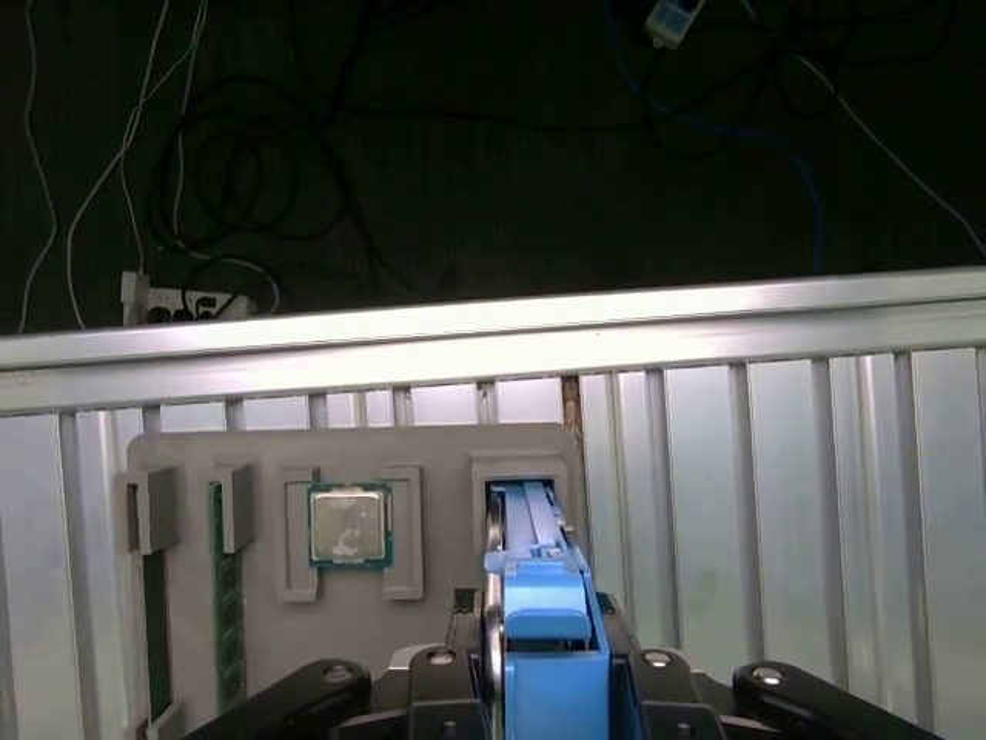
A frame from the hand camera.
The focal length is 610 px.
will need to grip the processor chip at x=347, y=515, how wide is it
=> My estimate is 3.5 cm.
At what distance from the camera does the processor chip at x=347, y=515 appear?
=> Estimated at 26.7 cm.
